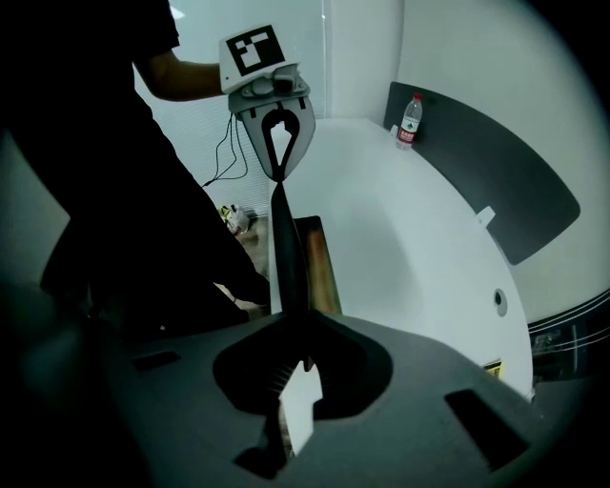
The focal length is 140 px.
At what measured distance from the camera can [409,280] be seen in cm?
21.3

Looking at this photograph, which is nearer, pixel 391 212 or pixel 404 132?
pixel 391 212

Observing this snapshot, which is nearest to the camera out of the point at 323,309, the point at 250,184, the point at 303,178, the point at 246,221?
the point at 323,309

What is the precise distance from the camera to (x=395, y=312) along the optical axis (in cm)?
19.0

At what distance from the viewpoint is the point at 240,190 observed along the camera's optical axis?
105.0 cm

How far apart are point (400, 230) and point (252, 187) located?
1079 millimetres

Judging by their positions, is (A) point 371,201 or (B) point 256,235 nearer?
(A) point 371,201

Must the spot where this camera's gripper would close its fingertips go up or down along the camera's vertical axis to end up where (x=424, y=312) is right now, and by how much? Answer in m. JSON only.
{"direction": "down", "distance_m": 0.066}

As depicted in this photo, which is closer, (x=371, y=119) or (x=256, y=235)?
(x=371, y=119)

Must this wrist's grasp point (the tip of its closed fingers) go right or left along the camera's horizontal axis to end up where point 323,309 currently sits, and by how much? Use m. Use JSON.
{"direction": "right", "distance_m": 0.032}

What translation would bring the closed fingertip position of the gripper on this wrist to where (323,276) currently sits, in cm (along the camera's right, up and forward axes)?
(3.5, -0.6, 11.7)

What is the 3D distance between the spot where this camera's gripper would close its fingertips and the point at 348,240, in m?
0.186

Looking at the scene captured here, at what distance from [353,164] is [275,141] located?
1.221 feet

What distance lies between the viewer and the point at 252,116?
0.475 ft

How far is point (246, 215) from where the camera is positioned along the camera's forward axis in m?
1.251

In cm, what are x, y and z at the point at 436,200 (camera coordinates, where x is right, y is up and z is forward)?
(36.0, 10.9, 31.1)

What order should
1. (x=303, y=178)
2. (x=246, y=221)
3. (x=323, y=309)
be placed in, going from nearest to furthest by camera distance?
(x=323, y=309) < (x=303, y=178) < (x=246, y=221)

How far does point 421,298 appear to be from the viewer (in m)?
0.194

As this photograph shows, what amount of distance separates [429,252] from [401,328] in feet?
0.534

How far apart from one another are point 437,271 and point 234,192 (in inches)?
49.21

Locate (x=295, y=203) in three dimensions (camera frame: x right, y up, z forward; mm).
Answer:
(-24, 84, 324)

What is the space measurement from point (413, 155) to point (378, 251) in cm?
50.0

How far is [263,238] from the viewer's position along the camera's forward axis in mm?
1260

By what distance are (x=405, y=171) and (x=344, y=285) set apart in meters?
0.427

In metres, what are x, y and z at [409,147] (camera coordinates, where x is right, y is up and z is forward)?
(0.420, 0.379, 0.450)

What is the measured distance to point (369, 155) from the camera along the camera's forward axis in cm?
43.5

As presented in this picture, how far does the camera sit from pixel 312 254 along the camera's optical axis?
245 mm
